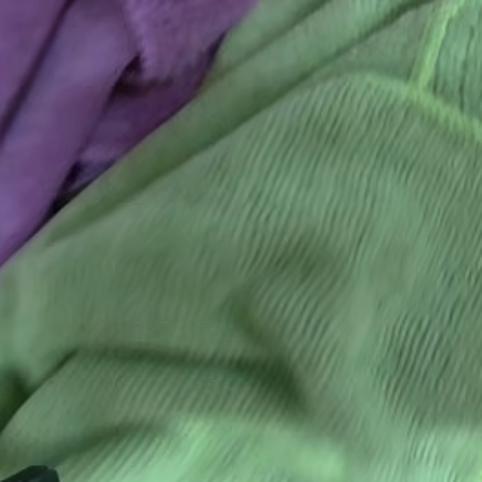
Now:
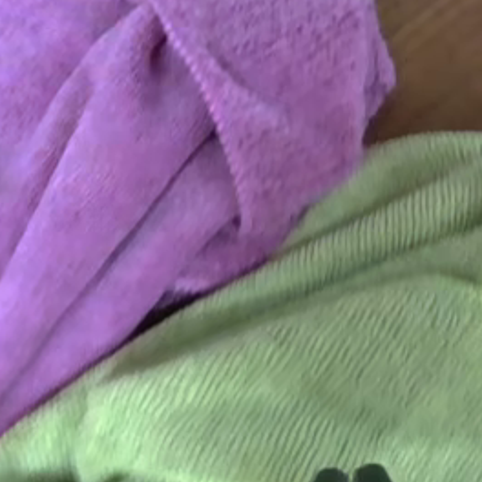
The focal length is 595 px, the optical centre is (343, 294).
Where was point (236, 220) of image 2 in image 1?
[138, 61]
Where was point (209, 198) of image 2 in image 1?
[101, 38]
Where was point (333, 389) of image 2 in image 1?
[279, 211]
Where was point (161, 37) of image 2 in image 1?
out of view
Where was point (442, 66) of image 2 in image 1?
out of view
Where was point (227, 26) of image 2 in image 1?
out of view
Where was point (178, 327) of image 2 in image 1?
[95, 193]
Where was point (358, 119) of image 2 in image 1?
out of view
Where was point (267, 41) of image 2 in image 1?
out of view
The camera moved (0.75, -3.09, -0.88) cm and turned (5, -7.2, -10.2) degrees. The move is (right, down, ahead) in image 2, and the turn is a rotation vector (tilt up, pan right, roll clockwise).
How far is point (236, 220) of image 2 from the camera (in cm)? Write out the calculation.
Match in image 1: (138, 61)
Lens distortion: small
Without the rotation = (138, 61) rotated by (-5, 7.2, 10.2) degrees = (260, 101)
Parallax in y = 101 - 220 = -119 px
Pixels from centre = 101 - 294 = -193 px
Depth = (focal length · move down - pixels from centre · move ahead) / parallax = (595 · (-3.09) - (-193) · (-0.88)) / (-119) = (-1838.55 - 169.84) / (-119) = -2008.39 / (-119) = 16.9 cm
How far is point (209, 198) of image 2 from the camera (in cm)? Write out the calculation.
Match in image 1: (101, 38)
Lens distortion: small
Without the rotation = (101, 38) rotated by (-5, 7.2, 10.2) degrees = (231, 76)
Parallax in y = 76 - 198 = -122 px
Pixels from centre = 76 - 294 = -218 px
Depth = (focal length · move down - pixels from centre · move ahead) / parallax = (595 · (-3.09) - (-218) · (-0.88)) / (-122) = (-1838.55 - 191.84) / (-122) = -2030.39 / (-122) = 16.6 cm
